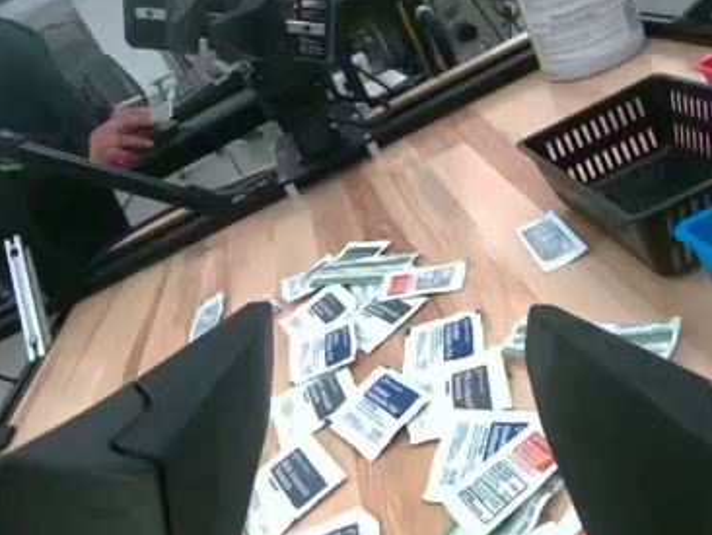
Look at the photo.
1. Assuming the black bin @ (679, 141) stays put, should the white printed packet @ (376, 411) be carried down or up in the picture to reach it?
up
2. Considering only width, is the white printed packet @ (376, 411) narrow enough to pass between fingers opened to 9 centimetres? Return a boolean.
true
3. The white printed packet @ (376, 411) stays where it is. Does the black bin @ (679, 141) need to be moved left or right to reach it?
left
